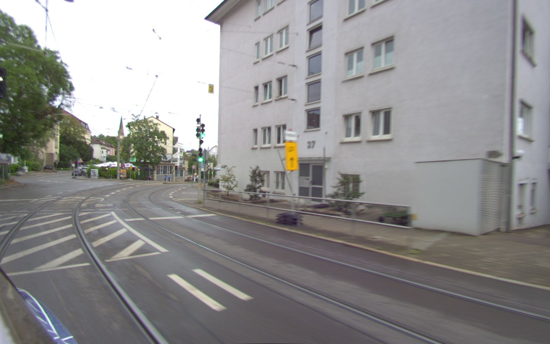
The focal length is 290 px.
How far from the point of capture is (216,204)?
48.2ft

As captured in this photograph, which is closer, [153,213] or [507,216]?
[507,216]

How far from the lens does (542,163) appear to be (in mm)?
12012

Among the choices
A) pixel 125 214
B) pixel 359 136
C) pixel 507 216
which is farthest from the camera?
pixel 359 136

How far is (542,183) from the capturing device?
12.2 metres

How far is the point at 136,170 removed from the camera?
66.0 metres

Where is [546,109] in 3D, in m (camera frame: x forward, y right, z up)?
(12.17, 11.72, 2.55)

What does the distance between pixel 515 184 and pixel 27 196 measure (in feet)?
84.6

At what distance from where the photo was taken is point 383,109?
11.9 m

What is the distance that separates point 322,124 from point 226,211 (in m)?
6.51

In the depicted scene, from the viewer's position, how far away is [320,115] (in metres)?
14.6

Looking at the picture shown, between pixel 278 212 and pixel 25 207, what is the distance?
11.2 meters

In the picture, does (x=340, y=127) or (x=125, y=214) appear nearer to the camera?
(x=125, y=214)

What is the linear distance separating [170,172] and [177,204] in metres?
64.4

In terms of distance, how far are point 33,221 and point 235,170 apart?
13.0m

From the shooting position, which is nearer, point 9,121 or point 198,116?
point 198,116

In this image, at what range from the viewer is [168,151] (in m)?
75.2

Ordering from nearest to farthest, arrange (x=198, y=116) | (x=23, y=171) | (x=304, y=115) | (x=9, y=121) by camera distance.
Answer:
(x=304, y=115), (x=198, y=116), (x=9, y=121), (x=23, y=171)

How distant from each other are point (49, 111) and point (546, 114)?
4133 cm

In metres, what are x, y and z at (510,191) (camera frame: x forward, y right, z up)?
(8.76, 7.36, -0.59)

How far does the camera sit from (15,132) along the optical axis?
2853cm

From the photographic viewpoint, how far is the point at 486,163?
276 inches

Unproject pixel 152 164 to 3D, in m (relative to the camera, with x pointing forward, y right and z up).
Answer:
(64.37, -26.65, 1.39)
